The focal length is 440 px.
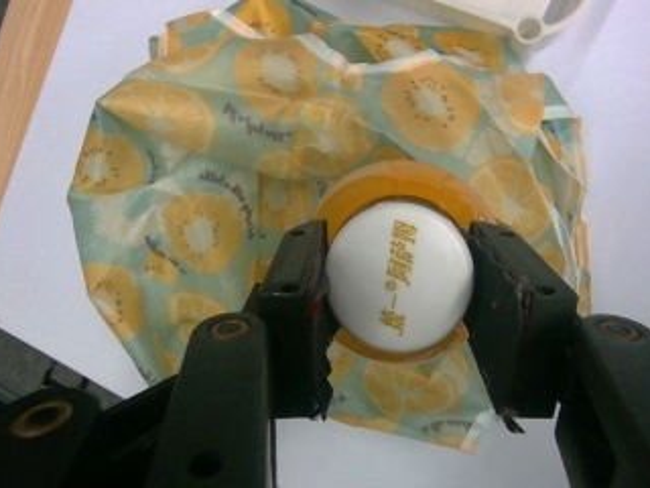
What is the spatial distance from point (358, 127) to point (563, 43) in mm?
157

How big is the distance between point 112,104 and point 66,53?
0.619 ft

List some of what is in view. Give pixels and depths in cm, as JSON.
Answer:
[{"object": "white cap", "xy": [399, 281], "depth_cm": 9.4}]

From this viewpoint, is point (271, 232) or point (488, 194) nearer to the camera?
point (488, 194)

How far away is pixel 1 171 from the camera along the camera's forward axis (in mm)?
395

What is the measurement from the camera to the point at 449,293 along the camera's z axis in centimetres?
9.3

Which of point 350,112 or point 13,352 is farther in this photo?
point 13,352

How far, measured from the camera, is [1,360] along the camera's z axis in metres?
1.251

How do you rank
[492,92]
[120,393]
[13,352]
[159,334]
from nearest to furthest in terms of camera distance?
1. [492,92]
2. [159,334]
3. [120,393]
4. [13,352]

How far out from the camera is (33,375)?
1.218 m

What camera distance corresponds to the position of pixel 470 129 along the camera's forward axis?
213mm

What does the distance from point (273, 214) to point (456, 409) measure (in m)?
0.161

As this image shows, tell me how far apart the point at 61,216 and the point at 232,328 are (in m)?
0.344

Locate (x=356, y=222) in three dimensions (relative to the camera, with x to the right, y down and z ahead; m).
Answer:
(0.007, -0.005, 0.096)

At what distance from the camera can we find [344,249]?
9.6 cm

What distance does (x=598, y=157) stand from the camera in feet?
0.867

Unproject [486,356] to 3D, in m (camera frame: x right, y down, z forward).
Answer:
(0.033, 0.023, 0.088)

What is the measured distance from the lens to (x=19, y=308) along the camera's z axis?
37.4 cm
